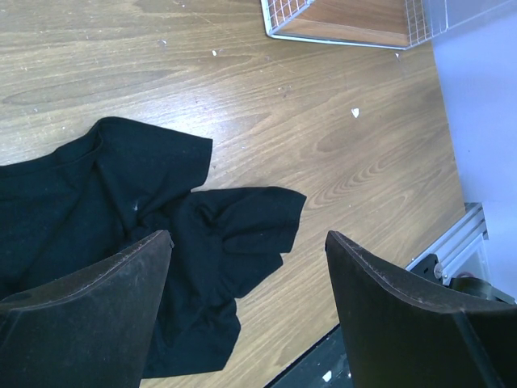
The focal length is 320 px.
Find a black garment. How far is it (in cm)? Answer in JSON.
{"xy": [77, 204], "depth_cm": 28.3}
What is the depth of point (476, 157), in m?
0.665
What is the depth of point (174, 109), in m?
0.340
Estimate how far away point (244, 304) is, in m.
0.386
